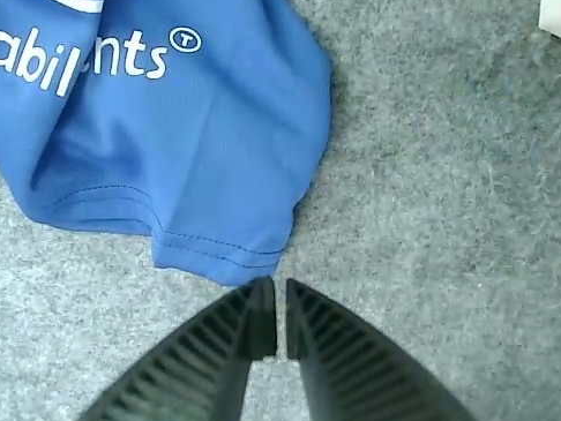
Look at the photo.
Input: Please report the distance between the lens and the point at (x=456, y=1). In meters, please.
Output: 0.214 m
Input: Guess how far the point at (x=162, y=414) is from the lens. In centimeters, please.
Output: 8.7 cm
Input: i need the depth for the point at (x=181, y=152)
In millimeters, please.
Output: 198 mm
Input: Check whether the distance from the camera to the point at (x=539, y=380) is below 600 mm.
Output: Yes
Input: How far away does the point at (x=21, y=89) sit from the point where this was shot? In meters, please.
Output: 0.199 m
